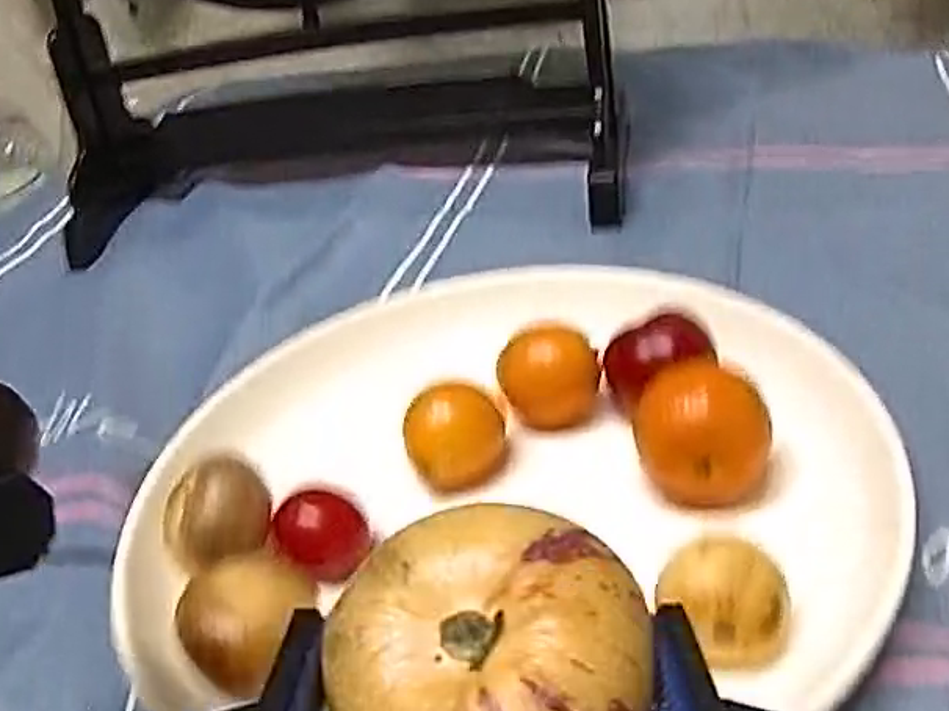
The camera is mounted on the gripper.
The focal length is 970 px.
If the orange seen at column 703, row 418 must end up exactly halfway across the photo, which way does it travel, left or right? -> left
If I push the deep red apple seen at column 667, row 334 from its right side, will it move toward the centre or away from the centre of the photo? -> toward the centre
